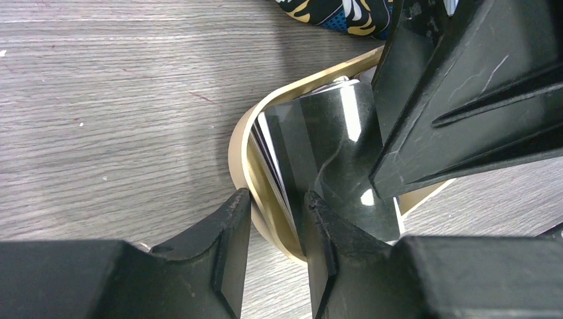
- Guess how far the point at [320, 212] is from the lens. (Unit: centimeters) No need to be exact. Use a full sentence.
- The depth of the point at [320, 212] is 11 cm.
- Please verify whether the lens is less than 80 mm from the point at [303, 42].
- No.
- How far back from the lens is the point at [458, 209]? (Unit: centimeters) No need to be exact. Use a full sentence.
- The range from the camera to the point at [458, 209] is 26 cm.
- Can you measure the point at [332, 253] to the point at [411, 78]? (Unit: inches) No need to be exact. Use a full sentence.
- From the point at [332, 253] to the point at [411, 78] it is 5 in.
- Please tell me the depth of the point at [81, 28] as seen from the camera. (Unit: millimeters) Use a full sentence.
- The camera sees the point at [81, 28] at a depth of 148 mm.
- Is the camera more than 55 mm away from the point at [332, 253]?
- Yes.
